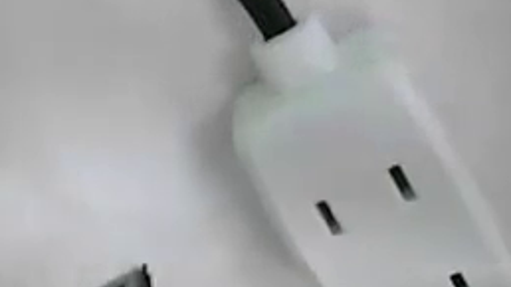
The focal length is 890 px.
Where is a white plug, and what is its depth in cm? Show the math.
Pixel: (365, 185)
Edges: (284, 234), (446, 139)
Apparent span = √((446 - 284)² + (234 - 139)²) = 188 px
Real span ≈ 3.1 cm
Distance from the camera = focal length · real span / apparent span = 890 · 3.1 / 188 = 14.7 cm
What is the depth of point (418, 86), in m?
0.144
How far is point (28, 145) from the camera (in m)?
0.150
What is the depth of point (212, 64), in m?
0.142
